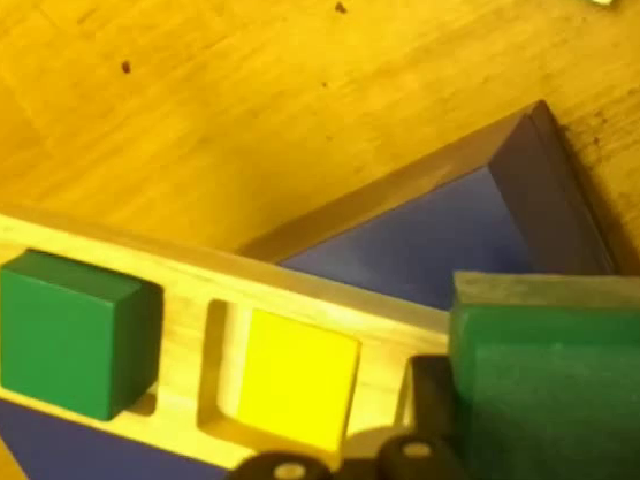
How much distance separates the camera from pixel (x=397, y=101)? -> Maybe 0.315 m.
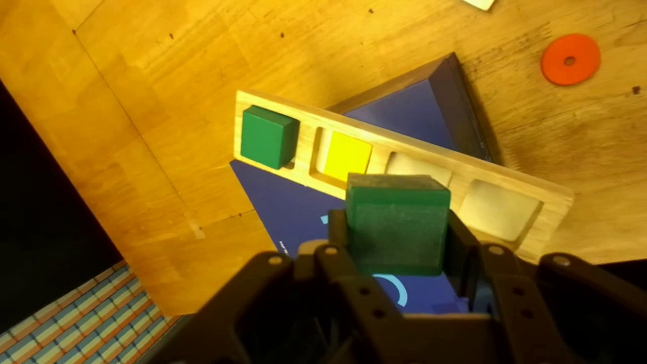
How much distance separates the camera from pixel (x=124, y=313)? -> Maybe 0.864 m.
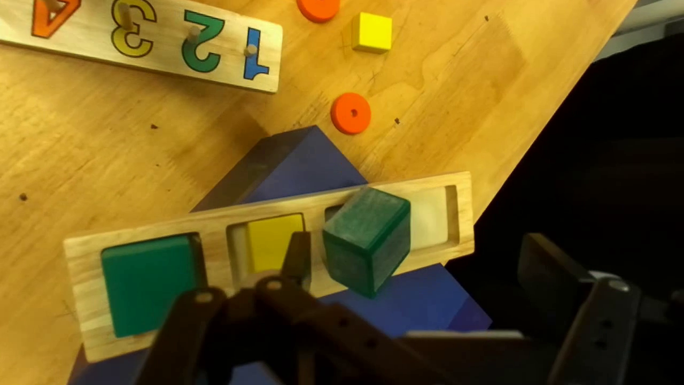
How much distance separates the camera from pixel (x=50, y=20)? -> Maybe 0.246 m.
